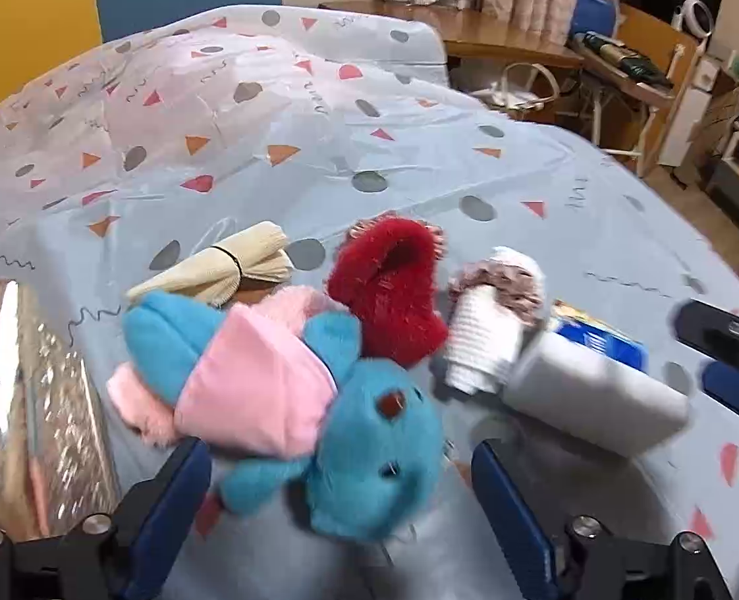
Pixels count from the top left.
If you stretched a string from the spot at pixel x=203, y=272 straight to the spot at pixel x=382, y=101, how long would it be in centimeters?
Straight line: 33.5 cm.
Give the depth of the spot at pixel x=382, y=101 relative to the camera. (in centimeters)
Close to 44.5 cm.
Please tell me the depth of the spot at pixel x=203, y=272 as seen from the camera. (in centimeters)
Maybe 22.1 cm.
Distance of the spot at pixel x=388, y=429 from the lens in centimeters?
The depth is 13.3 cm.
